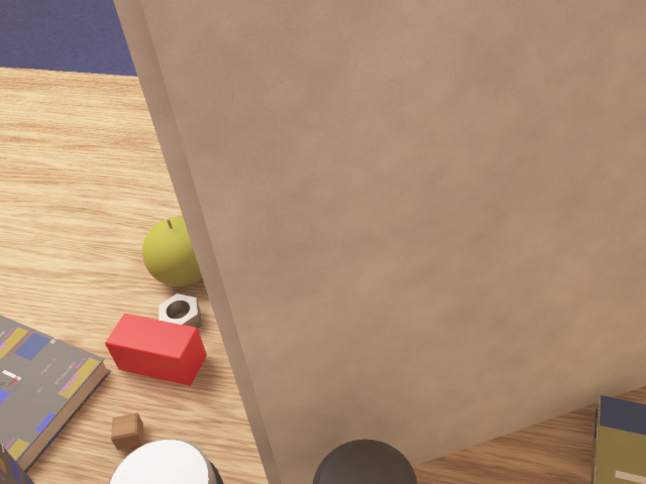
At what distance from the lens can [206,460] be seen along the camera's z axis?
1.218ft

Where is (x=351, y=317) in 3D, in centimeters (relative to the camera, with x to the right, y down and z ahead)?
(1.5, 3.8, 34.9)

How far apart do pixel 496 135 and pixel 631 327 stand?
0.222m

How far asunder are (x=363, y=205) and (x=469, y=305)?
109mm

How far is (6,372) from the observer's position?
0.554 metres

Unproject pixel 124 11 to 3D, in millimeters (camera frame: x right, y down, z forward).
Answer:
(-62, -72, 217)

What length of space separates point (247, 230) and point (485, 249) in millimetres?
127

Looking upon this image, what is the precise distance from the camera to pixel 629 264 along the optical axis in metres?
0.392

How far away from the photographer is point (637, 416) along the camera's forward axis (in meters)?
0.473

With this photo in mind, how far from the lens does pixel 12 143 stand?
81.3cm

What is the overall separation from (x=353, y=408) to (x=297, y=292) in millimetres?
118

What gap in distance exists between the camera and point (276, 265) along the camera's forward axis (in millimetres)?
308

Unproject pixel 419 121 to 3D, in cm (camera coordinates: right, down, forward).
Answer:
(3.9, -4.9, 27.6)

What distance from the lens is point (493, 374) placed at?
1.413 feet

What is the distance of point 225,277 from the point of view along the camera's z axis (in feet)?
0.995

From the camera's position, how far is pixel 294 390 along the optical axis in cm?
37.7
